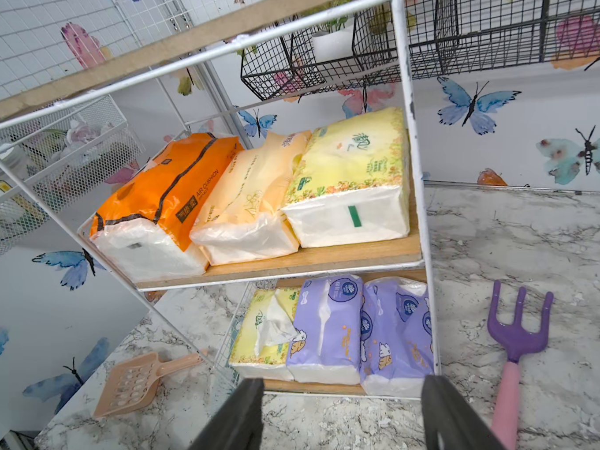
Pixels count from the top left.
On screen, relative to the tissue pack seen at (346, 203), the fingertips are lower.
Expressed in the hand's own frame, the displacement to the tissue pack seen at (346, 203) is 0.006 m to the right, 0.008 m up and 0.136 m forward.
